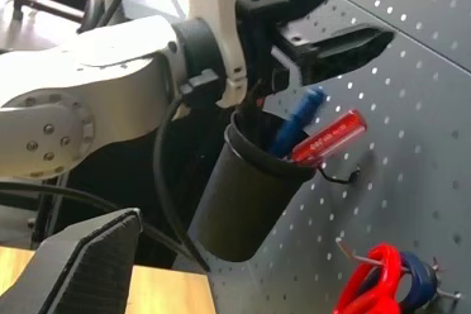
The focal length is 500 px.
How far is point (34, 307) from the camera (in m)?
0.067
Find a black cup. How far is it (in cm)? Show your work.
Position in the image: (252, 186)
Edge pixels: (231, 260), (281, 120)
Size in pixels = √((281 - 231)² + (260 - 120)²) = 149 px
True size ≈ 12.2 cm
Depth = focal length × true size / size in pixels = 500 × 12.2 / 149 = 40.9 cm
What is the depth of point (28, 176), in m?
0.273
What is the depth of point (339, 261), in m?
0.390
